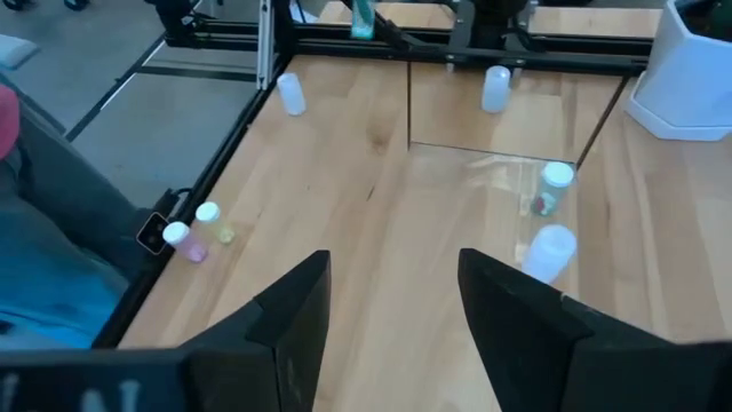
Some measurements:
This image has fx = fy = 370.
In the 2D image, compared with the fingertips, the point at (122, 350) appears lower.
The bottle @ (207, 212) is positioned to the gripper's left.
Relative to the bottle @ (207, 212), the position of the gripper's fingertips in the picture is lower.
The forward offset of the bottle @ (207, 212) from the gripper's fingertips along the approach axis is 30.8 cm.
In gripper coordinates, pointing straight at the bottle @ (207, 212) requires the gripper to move down.
